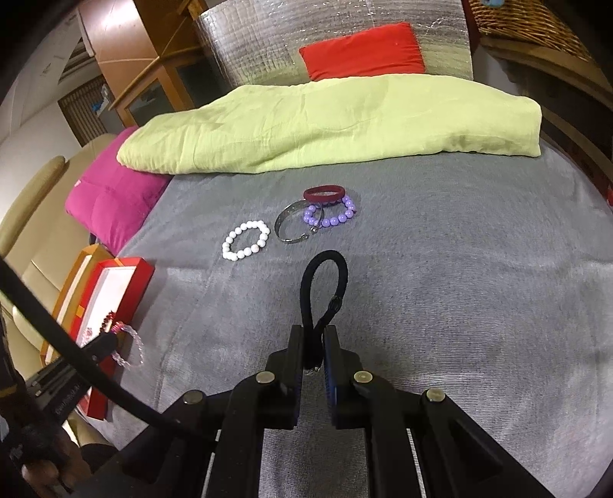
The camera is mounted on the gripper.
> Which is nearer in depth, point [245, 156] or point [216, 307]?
Point [216, 307]
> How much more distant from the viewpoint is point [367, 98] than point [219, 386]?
13.0 centimetres
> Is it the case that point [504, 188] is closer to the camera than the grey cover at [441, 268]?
Nope
